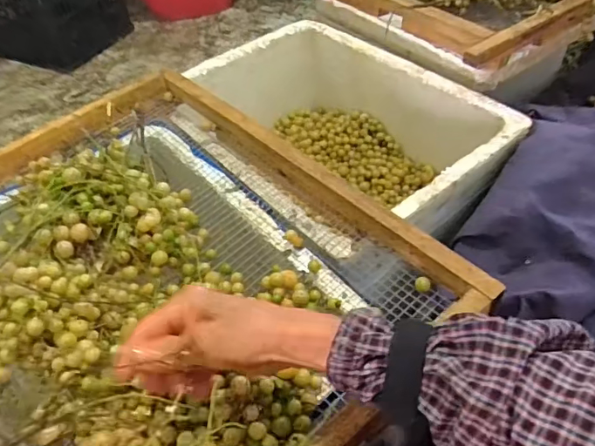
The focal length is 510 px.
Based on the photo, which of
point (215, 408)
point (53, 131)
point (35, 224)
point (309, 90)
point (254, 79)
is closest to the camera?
point (215, 408)

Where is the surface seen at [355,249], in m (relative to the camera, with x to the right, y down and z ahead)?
(0.066, 0.030, 0.580)

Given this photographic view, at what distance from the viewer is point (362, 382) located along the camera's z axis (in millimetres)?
322

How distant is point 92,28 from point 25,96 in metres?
0.338

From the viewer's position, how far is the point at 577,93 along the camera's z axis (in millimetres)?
1204

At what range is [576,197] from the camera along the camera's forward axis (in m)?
0.696

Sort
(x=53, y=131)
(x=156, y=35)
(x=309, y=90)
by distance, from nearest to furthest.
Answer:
(x=53, y=131)
(x=309, y=90)
(x=156, y=35)

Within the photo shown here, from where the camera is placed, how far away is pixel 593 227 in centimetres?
70.2

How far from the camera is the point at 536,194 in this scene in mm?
660

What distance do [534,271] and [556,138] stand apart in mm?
182

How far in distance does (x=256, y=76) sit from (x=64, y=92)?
95.1 centimetres

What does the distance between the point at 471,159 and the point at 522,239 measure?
125mm

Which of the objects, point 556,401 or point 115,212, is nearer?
point 556,401

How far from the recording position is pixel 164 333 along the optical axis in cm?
35.5

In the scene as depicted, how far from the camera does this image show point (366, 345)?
0.321m

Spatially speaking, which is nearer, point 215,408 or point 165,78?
point 215,408

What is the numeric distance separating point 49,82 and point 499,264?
5.444 feet

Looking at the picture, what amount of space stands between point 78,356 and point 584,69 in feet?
4.052

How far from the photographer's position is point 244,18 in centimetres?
200.5

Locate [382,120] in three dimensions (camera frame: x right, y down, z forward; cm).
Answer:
(16.3, -19.6, 98.1)

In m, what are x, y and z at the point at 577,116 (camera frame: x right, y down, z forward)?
(0.473, -0.180, 0.865)

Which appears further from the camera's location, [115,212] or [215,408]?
[115,212]

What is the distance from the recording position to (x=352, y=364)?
0.323 metres
